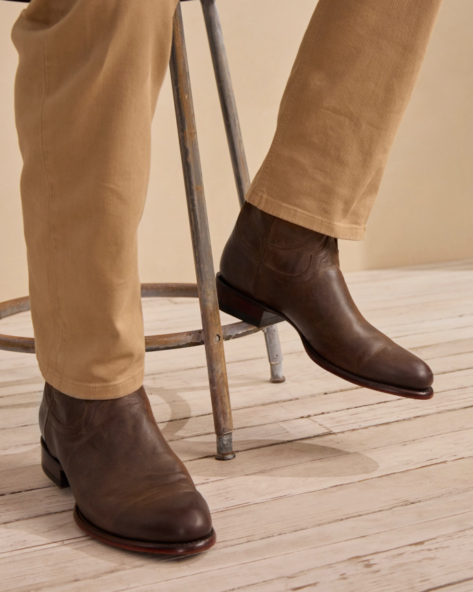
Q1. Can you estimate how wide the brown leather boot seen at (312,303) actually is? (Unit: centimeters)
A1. Maybe 9.3 centimeters.

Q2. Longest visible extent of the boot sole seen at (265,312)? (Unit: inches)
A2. Looks like 12.1 inches.

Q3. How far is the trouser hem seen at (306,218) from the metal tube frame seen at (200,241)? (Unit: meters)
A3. ~0.131 meters

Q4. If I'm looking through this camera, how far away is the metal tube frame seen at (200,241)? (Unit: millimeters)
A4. Somewhere near 1172 millimeters.

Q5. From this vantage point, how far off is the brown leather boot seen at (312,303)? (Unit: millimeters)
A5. About 1189 millimeters from the camera.

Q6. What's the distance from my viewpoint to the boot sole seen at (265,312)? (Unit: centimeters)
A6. Depth: 125.4 centimeters.

